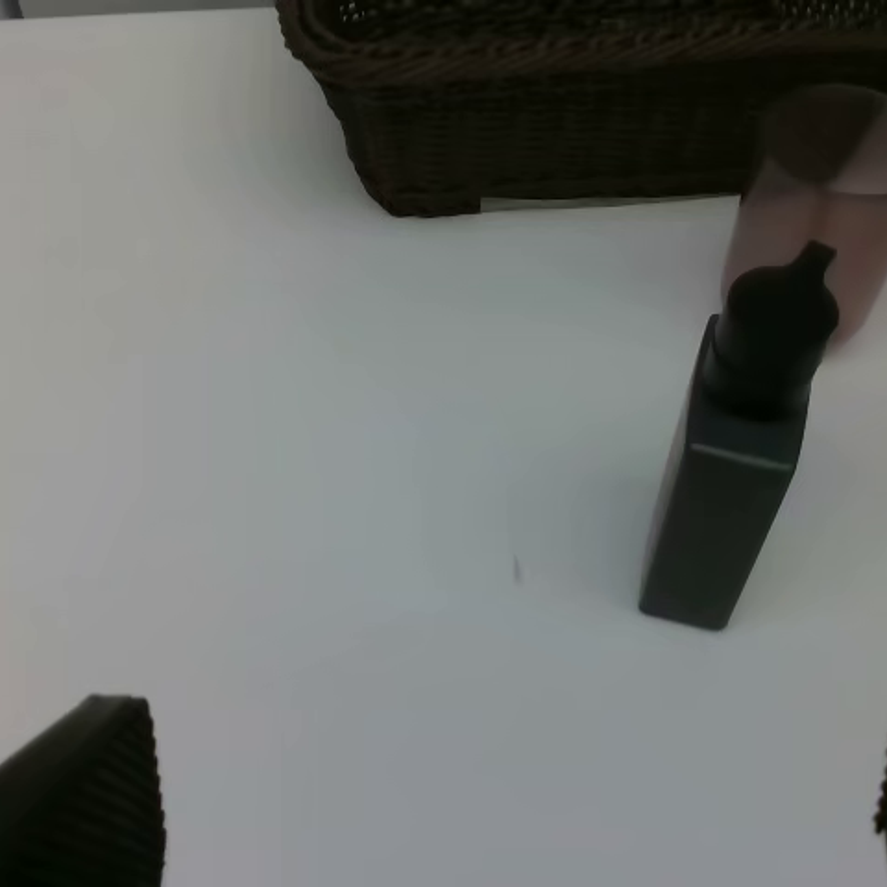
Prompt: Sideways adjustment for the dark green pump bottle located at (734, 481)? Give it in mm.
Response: 69 mm to the right

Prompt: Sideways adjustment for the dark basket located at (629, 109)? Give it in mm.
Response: 57 mm to the right

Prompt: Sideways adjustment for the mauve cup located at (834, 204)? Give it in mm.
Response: 126 mm to the right

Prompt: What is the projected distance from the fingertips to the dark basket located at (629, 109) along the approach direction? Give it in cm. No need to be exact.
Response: 40 cm

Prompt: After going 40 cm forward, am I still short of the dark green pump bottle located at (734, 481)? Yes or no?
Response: no

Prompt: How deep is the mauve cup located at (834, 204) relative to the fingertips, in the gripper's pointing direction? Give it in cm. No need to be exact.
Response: 32 cm

